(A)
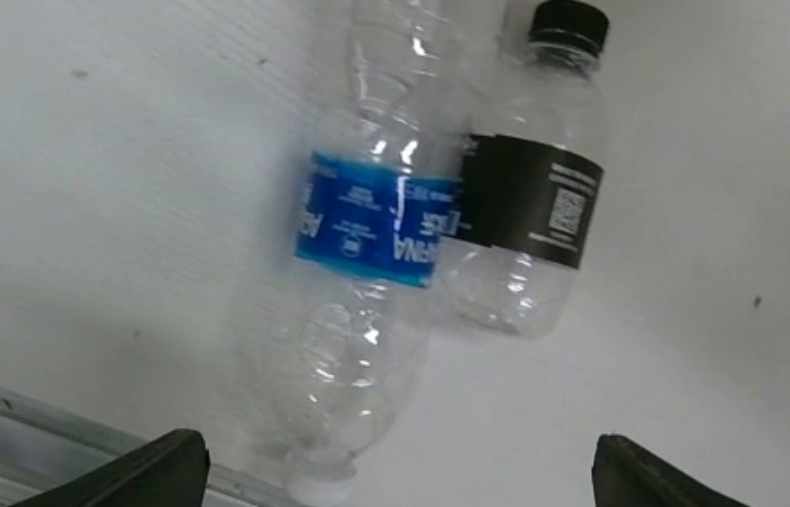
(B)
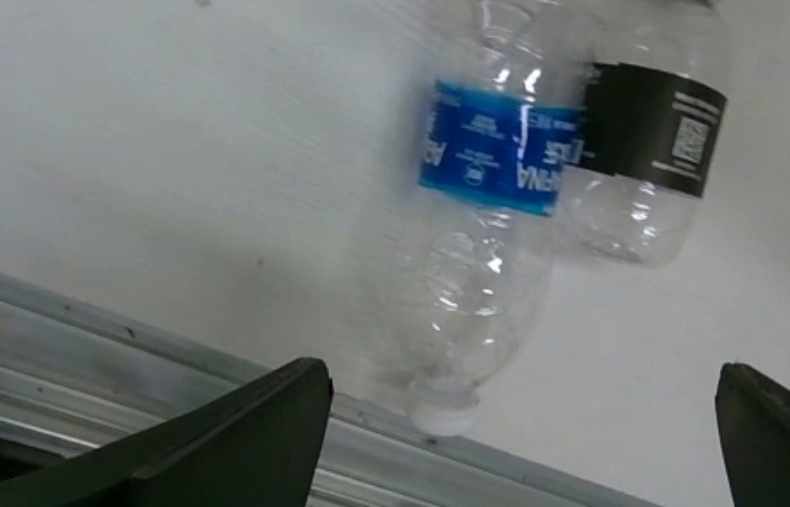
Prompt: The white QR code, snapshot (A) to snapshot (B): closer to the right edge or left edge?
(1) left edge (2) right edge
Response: (2) right edge

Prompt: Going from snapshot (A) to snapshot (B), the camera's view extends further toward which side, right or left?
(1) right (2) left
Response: (2) left

